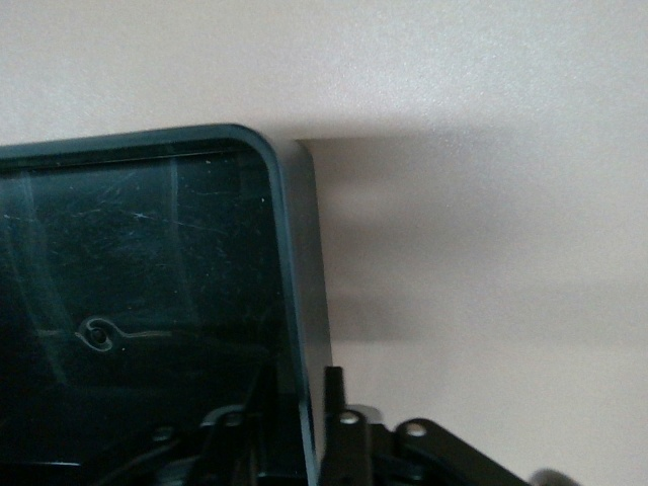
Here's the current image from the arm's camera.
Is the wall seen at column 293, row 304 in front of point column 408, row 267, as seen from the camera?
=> yes
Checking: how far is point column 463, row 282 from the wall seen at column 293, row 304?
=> 4.7 inches
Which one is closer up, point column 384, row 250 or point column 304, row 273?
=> point column 304, row 273
